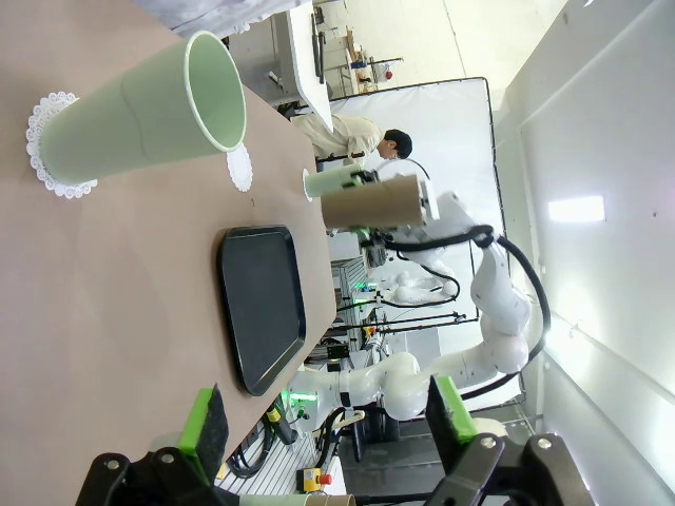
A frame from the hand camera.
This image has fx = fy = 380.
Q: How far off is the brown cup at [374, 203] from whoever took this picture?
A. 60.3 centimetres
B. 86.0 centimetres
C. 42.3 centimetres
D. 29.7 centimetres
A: A.
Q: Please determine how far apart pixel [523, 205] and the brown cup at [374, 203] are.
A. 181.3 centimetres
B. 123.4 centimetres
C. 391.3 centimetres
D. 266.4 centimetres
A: C.
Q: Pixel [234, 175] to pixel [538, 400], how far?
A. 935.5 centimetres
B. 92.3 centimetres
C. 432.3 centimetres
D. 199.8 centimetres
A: C.
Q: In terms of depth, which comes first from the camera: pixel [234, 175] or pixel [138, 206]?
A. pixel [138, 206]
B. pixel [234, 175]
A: A.
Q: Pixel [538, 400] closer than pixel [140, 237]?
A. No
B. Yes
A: A.
